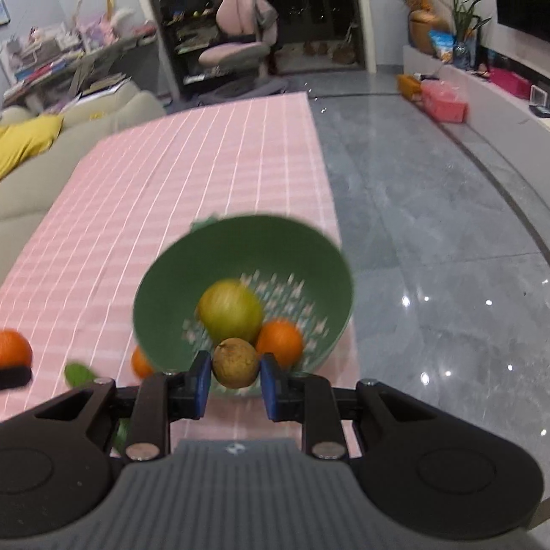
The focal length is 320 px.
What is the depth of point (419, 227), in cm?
91.3
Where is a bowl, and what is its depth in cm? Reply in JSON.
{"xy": [241, 249], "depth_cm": 35.5}
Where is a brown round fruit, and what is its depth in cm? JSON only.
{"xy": [235, 362], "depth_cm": 13.3}
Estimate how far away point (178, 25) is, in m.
1.822
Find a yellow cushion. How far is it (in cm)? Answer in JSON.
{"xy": [15, 147], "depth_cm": 100.2}
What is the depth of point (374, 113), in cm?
154.1
